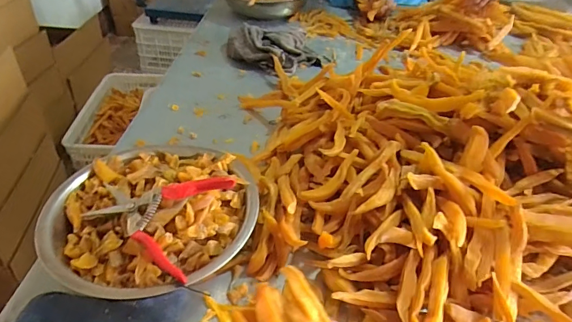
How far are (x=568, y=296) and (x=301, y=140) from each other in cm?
42.1

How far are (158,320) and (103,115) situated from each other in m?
1.501

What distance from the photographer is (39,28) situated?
1582 mm

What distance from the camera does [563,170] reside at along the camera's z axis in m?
0.598

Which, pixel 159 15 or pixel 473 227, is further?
pixel 159 15

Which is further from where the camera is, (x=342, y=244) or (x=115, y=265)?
(x=342, y=244)

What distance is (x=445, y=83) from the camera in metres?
0.703

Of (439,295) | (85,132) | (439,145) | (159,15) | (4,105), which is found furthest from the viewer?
(159,15)

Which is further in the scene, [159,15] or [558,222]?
[159,15]

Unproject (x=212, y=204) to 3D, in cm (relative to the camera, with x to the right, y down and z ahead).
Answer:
(-9.5, 5.6, 51.6)

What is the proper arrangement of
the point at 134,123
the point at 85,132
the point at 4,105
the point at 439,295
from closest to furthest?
the point at 439,295 < the point at 134,123 < the point at 4,105 < the point at 85,132

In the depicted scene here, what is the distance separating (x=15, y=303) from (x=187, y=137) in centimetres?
36.6

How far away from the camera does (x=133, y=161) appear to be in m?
0.591

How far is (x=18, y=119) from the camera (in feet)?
3.540

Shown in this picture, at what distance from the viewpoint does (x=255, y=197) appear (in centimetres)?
53.9

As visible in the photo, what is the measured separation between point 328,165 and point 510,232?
0.250 meters

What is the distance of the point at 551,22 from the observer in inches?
43.20

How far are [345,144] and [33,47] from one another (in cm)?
146.1

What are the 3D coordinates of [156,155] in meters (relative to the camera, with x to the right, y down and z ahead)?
(-0.197, -0.009, 0.611)

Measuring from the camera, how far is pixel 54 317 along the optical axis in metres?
0.424

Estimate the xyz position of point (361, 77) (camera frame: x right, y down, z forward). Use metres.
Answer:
(0.142, -0.156, 0.758)

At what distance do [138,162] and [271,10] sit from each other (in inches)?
28.87

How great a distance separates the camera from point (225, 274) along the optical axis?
53.1cm
